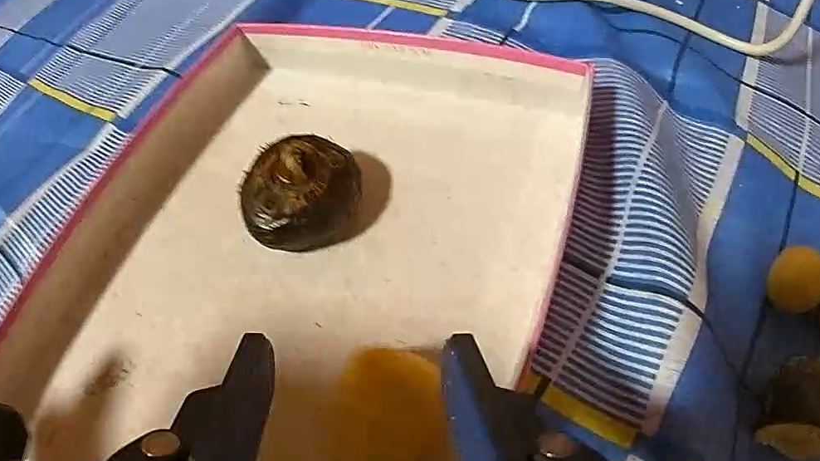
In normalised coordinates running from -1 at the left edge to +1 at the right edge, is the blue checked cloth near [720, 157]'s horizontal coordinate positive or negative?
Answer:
positive
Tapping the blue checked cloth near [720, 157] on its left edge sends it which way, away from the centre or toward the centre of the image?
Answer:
away from the centre
